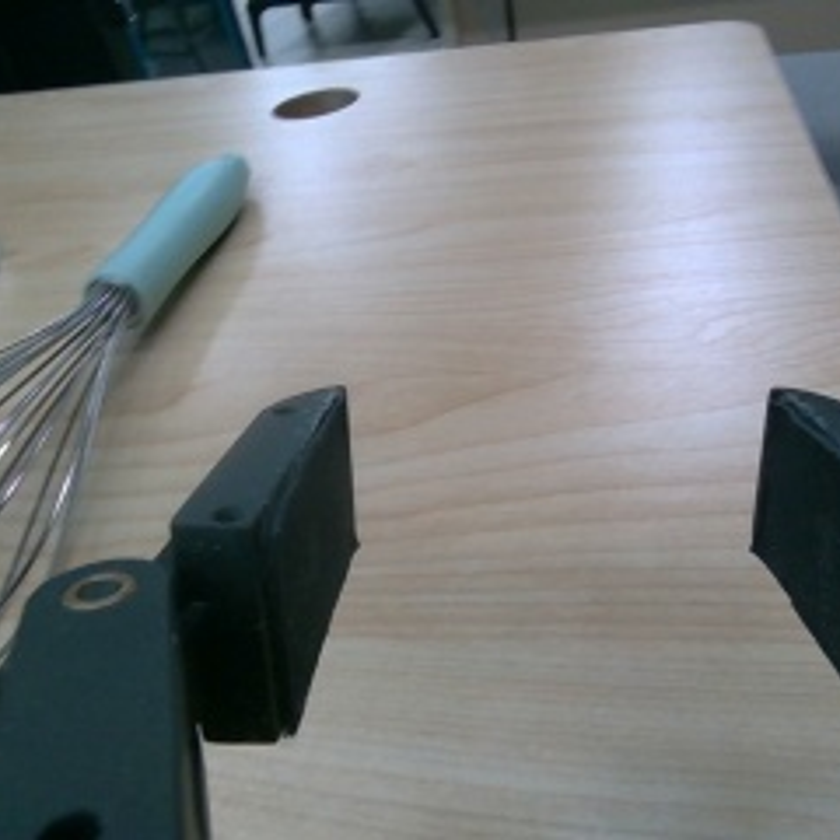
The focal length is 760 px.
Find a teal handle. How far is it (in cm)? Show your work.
Location: (197, 208)
Opposite edges: (151, 211), (202, 254)
Apparent size = sqrt((202 - 151)**2 + (254 - 211)**2) = 67 px
Real size ~ 2.3 cm
Depth = focal length * real size / apparent size = 760 * 2.3 / 67 = 26.1 cm
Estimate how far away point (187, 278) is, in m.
0.281
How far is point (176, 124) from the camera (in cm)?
42.5
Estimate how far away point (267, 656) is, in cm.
7.3
